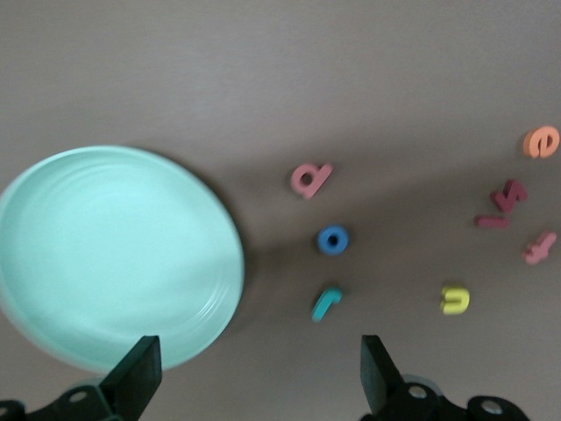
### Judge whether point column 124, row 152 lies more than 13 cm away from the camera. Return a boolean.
true

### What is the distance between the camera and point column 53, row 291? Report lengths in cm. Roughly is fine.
about 29 cm

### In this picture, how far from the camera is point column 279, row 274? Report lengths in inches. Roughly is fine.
about 12 in

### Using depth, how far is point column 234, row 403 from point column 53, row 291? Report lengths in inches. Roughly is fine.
about 8 in

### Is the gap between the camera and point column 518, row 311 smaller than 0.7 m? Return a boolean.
true

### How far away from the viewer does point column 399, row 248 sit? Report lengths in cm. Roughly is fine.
about 31 cm

